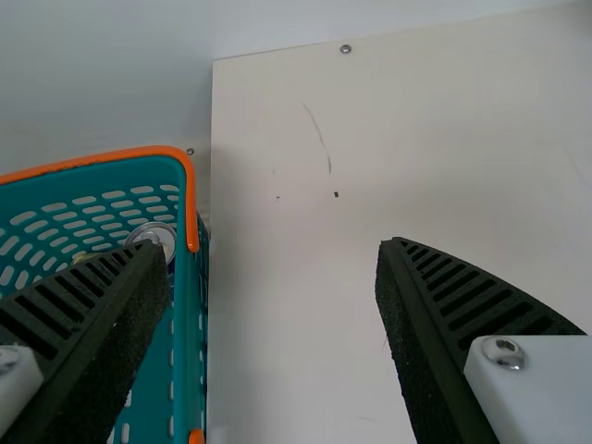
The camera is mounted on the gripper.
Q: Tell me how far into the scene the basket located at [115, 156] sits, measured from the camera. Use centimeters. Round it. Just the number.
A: 36
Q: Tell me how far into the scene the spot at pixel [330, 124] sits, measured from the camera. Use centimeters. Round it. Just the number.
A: 40
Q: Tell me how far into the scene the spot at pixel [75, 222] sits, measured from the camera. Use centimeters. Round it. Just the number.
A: 42
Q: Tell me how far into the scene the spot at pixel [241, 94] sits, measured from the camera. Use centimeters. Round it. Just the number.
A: 43
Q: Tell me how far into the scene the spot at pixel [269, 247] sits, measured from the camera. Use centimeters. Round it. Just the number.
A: 34
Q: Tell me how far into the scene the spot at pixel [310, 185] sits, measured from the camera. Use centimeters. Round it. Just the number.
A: 37
